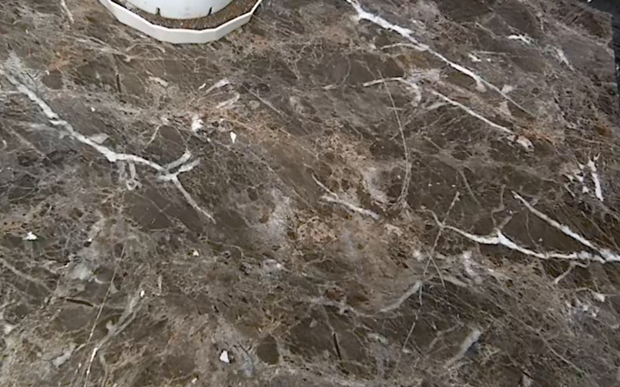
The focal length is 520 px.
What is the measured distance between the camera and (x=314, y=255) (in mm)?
392

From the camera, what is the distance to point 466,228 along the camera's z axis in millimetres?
448

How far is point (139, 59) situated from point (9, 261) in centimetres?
17.9

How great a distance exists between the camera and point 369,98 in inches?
18.54

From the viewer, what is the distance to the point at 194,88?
1.362ft

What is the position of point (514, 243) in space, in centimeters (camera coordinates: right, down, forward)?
(16.5, 3.7, 45.8)

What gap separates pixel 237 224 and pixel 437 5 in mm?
322

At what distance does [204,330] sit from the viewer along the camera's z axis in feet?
1.129

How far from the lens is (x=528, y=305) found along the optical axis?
1.438 ft

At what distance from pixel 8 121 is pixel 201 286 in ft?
0.592

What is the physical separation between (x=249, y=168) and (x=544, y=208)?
0.264 metres

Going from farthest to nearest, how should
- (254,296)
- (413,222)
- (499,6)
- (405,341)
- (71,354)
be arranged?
(499,6), (413,222), (405,341), (254,296), (71,354)

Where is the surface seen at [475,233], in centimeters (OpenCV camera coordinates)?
(13.2, 2.9, 44.9)

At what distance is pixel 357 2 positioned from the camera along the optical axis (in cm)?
51.5

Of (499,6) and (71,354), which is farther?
(499,6)

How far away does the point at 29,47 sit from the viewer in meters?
0.379

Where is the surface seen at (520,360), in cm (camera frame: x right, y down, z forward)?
(15.3, 11.4, 41.5)

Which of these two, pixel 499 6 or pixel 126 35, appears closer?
pixel 126 35

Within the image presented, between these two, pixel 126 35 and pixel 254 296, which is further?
pixel 126 35

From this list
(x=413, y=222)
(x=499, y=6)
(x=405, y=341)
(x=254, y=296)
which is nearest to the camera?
(x=254, y=296)

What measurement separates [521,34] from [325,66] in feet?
0.778

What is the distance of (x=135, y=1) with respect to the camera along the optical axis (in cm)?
41.2

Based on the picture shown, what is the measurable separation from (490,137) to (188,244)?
0.969 ft
